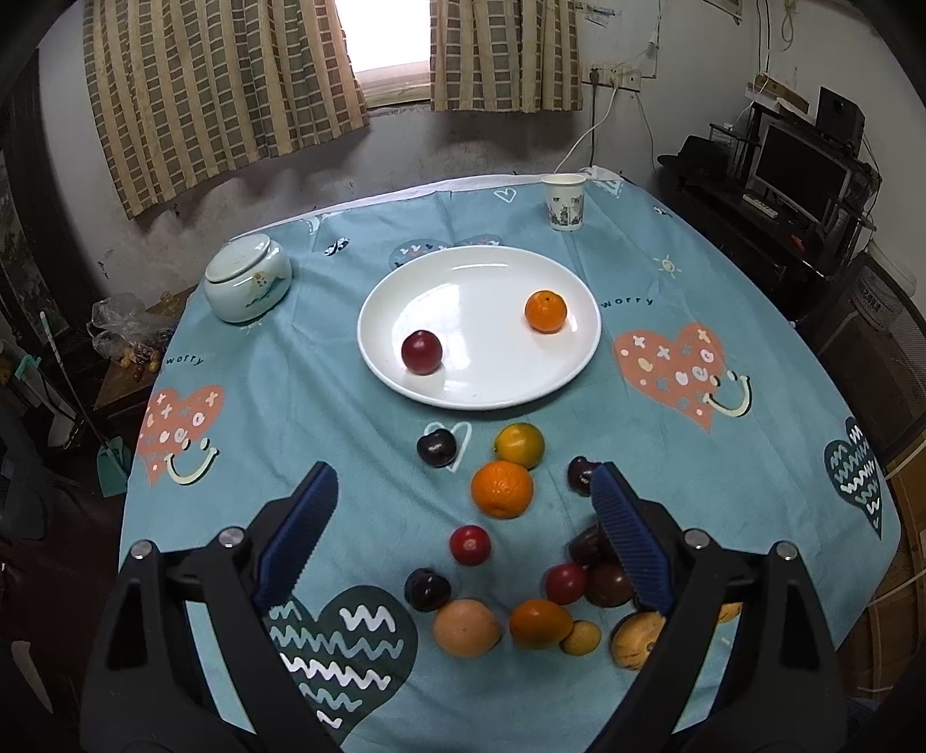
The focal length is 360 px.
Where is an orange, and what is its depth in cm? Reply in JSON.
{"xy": [499, 487], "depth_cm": 24.0}
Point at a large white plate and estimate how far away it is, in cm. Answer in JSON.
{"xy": [467, 293], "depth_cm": 42.3}
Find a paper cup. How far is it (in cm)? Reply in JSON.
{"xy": [564, 189], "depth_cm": 46.7}
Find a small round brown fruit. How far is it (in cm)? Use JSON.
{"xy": [635, 639], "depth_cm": 16.3}
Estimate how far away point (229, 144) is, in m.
0.682
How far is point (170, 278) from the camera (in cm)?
98.5
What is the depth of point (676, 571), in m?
0.060
